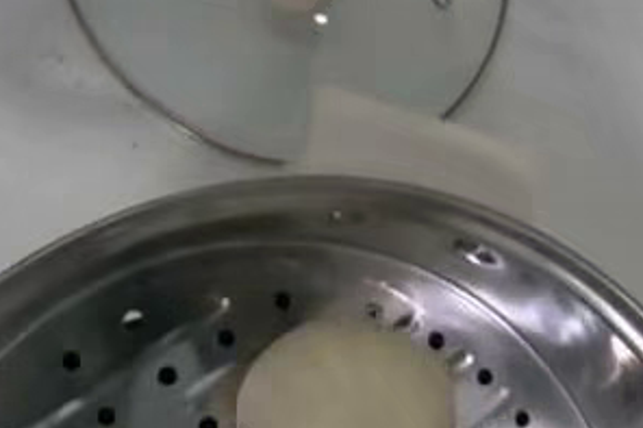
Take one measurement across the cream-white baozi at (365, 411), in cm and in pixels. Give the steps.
True size: about 6.9 cm
Edges: (237, 411), (452, 411)
Apparent size = 452 - 237 = 215 px
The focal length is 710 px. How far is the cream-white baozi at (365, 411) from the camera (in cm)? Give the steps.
Depth = focal length * true size / apparent size = 710 * 6.9 / 215 = 22.8 cm
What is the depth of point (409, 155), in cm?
22.3
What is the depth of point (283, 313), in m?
0.266
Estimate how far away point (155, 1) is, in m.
0.408
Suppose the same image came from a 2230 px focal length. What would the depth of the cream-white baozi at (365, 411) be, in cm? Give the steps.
Depth = focal length * true size / apparent size = 2230 * 6.9 / 215 = 71.6 cm
